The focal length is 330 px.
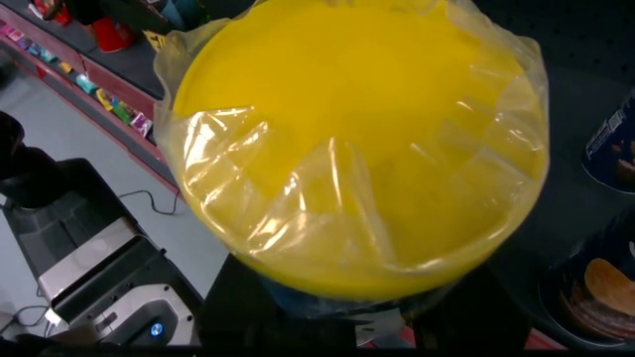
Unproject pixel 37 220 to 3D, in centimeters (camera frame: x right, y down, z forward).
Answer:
(-44.9, 6.4, 52.1)

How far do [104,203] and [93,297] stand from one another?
15.2 cm

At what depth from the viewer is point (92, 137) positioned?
1.79 meters

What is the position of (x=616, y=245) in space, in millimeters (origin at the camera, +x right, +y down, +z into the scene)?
(156, 33, 168)

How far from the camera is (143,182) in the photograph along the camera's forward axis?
63.10 inches

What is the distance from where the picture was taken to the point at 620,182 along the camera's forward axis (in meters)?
0.27

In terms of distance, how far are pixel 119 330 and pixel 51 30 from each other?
64.4cm

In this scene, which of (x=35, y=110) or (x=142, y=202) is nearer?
(x=142, y=202)

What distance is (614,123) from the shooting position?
0.25 meters

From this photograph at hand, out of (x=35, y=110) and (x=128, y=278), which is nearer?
(x=128, y=278)

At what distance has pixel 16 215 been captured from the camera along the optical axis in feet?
1.73

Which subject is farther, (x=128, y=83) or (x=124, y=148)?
(x=124, y=148)

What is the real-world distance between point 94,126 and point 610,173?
2172mm

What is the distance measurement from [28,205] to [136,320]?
27.8 centimetres

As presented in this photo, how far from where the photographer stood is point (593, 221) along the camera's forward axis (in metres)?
0.27

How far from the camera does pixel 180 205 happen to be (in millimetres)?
1495

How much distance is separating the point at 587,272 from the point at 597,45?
0.927 feet

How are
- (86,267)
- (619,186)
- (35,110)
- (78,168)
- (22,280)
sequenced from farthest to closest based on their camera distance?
(35,110), (22,280), (78,168), (86,267), (619,186)

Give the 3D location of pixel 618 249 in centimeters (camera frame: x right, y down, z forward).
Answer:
(15.5, 3.5, 16.6)

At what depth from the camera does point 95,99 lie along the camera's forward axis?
1158 millimetres

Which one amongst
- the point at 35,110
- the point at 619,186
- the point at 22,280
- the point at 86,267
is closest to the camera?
the point at 619,186

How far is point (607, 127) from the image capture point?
263 millimetres

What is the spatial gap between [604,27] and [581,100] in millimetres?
73
